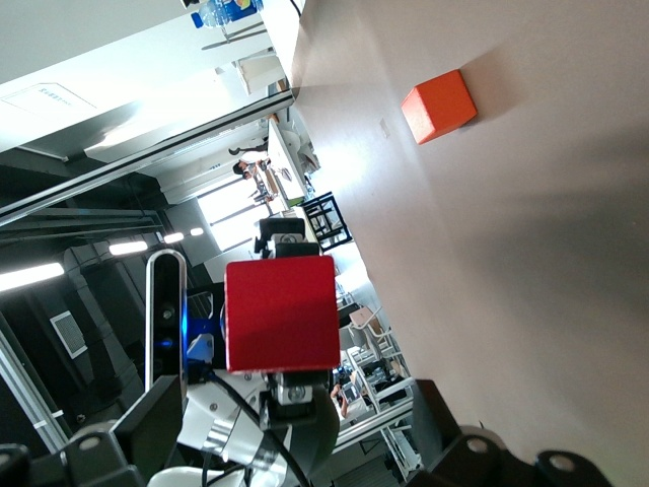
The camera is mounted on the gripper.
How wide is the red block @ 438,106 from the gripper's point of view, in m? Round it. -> 0.06 m
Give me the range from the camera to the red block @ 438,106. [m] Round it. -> 0.38 m
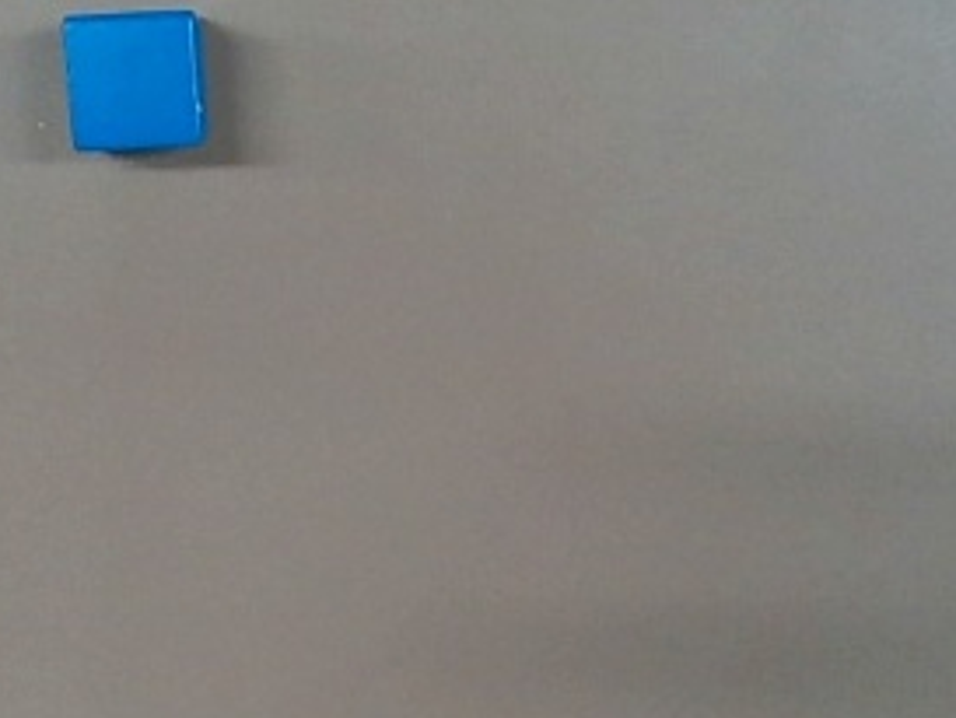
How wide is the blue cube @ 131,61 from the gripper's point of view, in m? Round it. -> 0.05 m
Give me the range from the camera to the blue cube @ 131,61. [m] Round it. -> 0.50 m
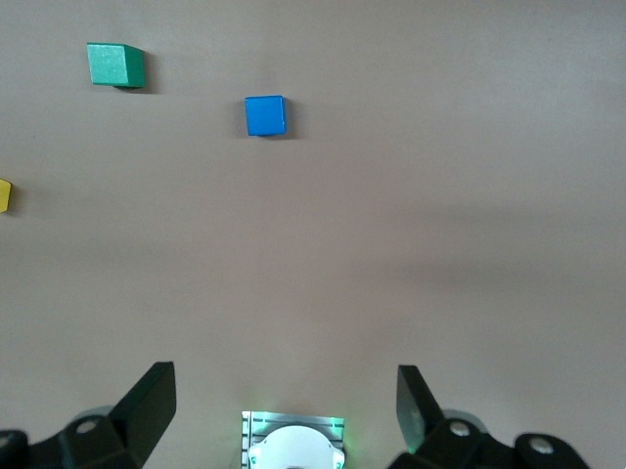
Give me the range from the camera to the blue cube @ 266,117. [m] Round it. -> 0.49 m
